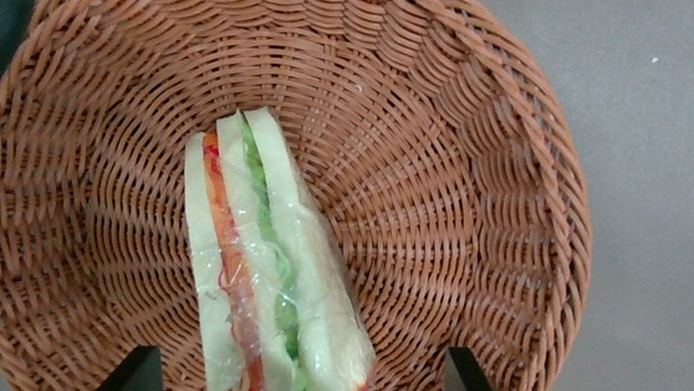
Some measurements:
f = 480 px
Only counting the approach direction, the round reddish-brown basket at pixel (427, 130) is forward of the fingertip plane by 9 cm.
With respect to the fingers, the round reddish-brown basket is located on the right.
The distance from the fingertips to the sandwich is 1 cm.
In the wrist view, the vertical jog that puts the tool tip in line with the round reddish-brown basket is 7 cm up.
